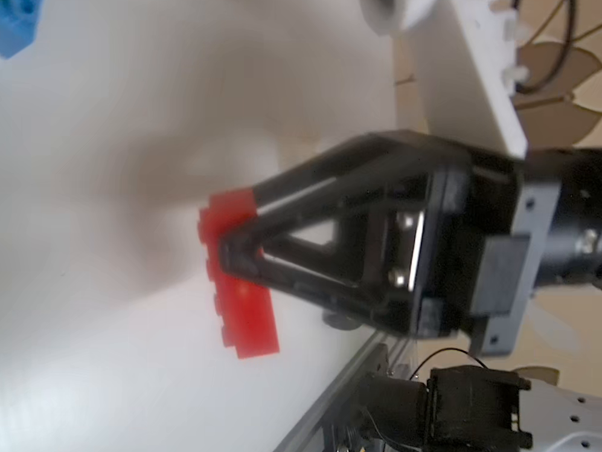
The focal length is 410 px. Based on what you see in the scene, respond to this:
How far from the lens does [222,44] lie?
265 millimetres

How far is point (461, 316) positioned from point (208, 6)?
21.6cm

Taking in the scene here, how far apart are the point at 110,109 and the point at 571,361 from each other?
2.362 ft

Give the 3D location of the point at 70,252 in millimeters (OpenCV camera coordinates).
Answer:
(-97, 10, 156)

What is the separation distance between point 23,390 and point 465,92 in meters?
0.195

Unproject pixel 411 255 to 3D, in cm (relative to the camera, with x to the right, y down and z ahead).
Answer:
(3.8, 1.1, 15.5)

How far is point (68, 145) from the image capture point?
0.159 meters

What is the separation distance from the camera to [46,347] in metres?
0.143

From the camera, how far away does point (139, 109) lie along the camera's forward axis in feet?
0.643

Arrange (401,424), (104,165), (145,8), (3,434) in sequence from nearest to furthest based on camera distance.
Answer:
(3,434)
(104,165)
(145,8)
(401,424)

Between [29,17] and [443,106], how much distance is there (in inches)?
6.06

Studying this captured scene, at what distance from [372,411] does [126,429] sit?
31.1cm

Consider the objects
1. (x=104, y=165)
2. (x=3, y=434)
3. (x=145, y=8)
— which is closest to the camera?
(x=3, y=434)

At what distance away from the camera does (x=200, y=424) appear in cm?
22.2

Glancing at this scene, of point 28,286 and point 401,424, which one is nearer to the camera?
point 28,286

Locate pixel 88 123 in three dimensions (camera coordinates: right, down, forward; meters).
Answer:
(-0.094, -0.042, 0.168)

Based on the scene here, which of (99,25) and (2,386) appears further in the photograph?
(99,25)

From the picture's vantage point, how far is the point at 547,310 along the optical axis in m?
0.670

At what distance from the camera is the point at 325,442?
1.225 feet

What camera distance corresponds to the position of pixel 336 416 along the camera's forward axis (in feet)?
1.248

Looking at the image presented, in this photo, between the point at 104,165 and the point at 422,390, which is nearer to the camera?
the point at 104,165

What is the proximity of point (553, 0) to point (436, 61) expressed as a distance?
580mm

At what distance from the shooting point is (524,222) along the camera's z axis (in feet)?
0.487
